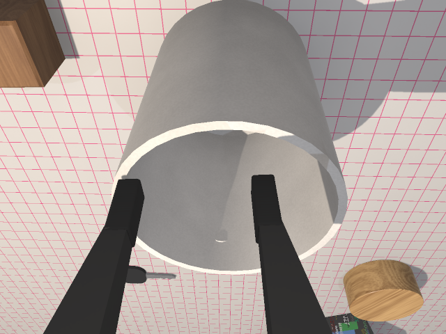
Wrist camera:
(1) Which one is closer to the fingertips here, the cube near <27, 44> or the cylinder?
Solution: the cube
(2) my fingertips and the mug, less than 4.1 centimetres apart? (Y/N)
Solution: N
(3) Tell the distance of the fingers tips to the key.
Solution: approximately 25.4 centimetres
